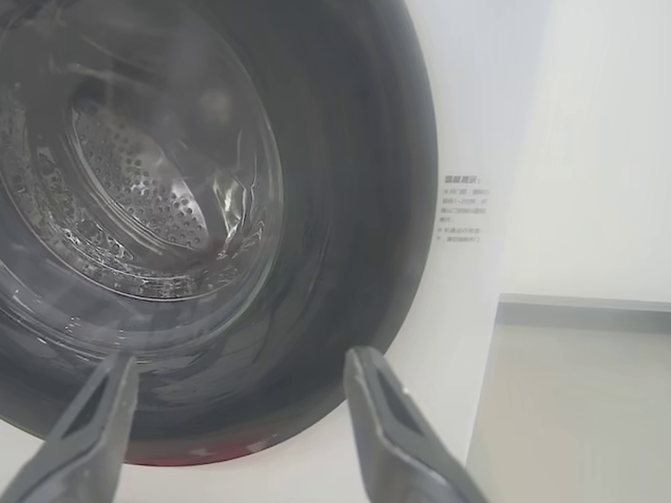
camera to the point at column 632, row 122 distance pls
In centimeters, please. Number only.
81.4
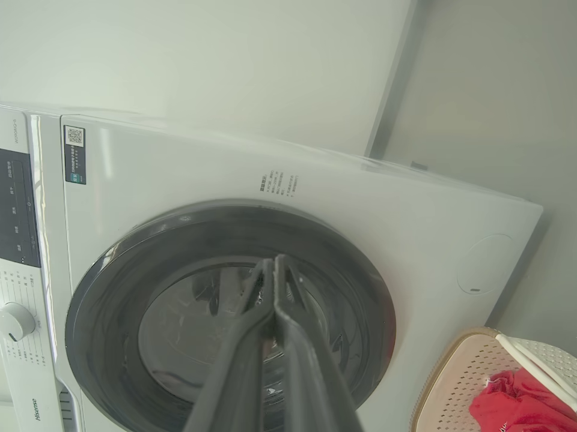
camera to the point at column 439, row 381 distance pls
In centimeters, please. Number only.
46.2
